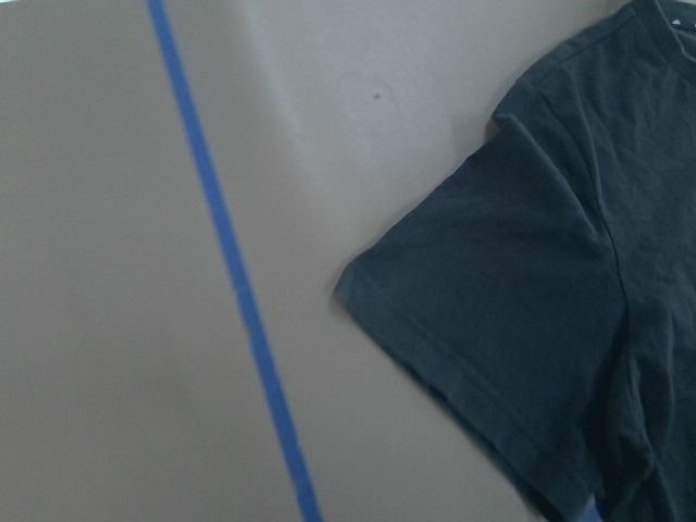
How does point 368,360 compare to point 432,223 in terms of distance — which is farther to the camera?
point 432,223

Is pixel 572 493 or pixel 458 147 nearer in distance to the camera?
pixel 572 493

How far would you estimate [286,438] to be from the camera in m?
0.275

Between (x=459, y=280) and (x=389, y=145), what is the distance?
9.9cm

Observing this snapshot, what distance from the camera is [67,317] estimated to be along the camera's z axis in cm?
26.9

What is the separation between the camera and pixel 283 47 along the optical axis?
0.333m

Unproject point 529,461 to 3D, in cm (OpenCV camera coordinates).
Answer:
(10.5, 11.5, 29.5)

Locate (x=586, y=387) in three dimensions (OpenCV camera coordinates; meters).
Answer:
(0.148, 0.077, 0.314)

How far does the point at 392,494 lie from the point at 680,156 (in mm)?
317

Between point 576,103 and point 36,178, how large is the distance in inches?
13.91

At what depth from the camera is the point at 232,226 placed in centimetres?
29.7

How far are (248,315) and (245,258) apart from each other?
3.4 centimetres

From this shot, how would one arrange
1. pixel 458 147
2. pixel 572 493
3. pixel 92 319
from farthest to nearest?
pixel 458 147 > pixel 572 493 > pixel 92 319

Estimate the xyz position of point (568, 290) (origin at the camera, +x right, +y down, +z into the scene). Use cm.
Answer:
(14.2, 1.7, 32.7)

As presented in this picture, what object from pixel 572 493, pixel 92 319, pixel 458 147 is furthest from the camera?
pixel 458 147

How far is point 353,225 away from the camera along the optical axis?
0.313 meters

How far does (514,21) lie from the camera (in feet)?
1.237

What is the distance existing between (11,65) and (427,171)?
0.260m

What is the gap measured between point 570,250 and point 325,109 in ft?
0.607

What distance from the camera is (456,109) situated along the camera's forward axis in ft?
1.142

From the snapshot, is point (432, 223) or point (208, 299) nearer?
point (208, 299)

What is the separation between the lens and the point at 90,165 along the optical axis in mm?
291

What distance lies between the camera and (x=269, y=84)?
1.064 ft
